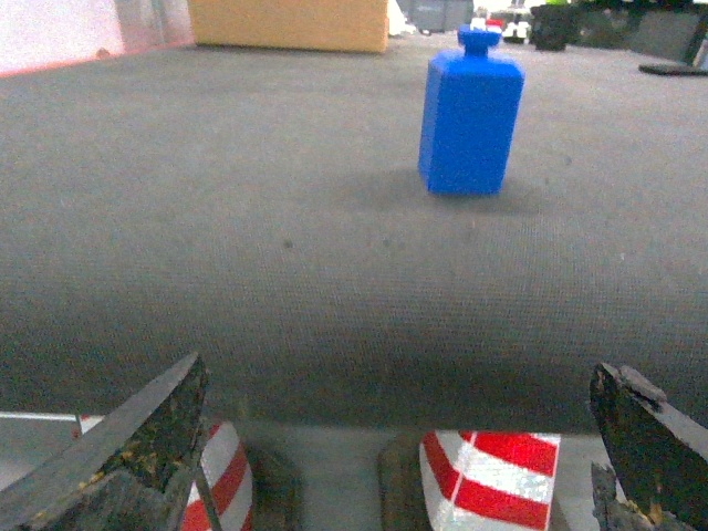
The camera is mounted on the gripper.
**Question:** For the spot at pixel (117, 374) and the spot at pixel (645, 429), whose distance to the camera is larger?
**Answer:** spot at pixel (117, 374)

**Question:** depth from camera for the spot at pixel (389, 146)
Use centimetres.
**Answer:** 35.4

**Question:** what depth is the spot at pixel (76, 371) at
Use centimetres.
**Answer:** 19.2

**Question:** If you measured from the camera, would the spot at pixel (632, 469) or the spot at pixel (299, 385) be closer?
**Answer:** spot at pixel (632, 469)

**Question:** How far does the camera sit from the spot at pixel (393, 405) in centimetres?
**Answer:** 19.5

